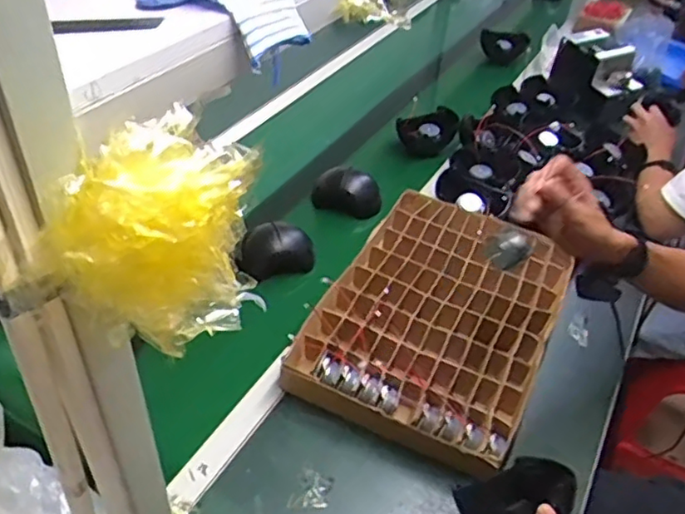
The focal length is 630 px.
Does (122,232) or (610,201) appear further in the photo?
(610,201)

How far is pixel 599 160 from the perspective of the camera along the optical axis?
1.24 meters

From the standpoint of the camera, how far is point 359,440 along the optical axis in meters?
0.81

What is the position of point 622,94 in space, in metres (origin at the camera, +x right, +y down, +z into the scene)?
(0.645, -0.375, 1.452)

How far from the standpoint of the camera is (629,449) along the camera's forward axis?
1479 mm

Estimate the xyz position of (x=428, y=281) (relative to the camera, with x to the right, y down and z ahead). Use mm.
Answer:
(134, 38, 977)

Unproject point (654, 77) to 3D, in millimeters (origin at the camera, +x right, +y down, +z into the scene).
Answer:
(756, -434, 1526)

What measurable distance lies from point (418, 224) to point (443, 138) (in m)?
0.31

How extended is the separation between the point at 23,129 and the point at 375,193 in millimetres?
884

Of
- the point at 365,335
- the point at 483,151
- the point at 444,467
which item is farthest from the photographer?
the point at 483,151

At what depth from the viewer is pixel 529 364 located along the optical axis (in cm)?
86.8

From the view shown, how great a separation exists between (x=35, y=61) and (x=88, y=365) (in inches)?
9.07

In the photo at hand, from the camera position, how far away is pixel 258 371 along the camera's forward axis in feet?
3.69

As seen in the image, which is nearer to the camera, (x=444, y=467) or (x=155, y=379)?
(x=444, y=467)

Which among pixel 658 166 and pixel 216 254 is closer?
pixel 216 254

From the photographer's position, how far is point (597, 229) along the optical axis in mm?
730

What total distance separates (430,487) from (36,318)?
0.52 metres

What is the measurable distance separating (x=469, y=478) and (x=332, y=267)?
0.54 metres

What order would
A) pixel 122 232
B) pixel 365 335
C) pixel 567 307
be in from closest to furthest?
1. pixel 122 232
2. pixel 365 335
3. pixel 567 307

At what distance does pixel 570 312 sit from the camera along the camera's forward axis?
3.250 feet

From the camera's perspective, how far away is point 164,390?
113.3cm

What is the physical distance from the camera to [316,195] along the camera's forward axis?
117.2 centimetres

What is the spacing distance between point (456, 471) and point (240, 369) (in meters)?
0.49
